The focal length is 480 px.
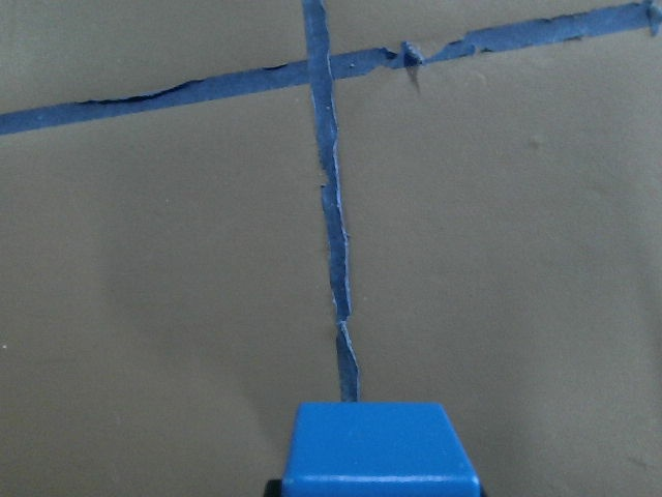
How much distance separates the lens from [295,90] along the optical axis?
0.653ft

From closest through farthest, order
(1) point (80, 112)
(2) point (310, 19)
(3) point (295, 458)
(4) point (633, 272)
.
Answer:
1. (3) point (295, 458)
2. (4) point (633, 272)
3. (2) point (310, 19)
4. (1) point (80, 112)

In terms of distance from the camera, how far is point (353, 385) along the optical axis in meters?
0.197

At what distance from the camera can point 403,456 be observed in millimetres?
117

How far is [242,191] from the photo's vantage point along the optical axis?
204 mm

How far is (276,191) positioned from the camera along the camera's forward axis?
0.661 ft

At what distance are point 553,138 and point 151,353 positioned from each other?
0.190 meters

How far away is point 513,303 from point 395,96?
0.307ft

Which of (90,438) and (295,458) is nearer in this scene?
(295,458)

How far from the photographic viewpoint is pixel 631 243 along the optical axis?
177 millimetres

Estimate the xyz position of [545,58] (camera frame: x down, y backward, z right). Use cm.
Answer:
(-7.1, -18.1, 8.1)

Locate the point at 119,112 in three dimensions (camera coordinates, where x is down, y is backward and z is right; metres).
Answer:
(-0.060, -0.214, -0.095)

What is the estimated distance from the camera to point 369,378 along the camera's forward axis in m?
0.196

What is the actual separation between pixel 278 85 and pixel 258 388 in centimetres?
12.9

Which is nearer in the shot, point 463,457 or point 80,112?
point 463,457

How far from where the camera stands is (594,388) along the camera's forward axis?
18.0cm

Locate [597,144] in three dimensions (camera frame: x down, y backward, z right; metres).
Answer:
(-0.038, -0.178, 0.099)

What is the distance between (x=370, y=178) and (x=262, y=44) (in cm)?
7.3

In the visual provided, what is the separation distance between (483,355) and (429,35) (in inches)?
5.02

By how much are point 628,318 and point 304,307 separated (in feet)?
0.406

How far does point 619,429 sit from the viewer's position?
17.9 centimetres

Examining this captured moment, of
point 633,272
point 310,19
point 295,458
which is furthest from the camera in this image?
point 310,19
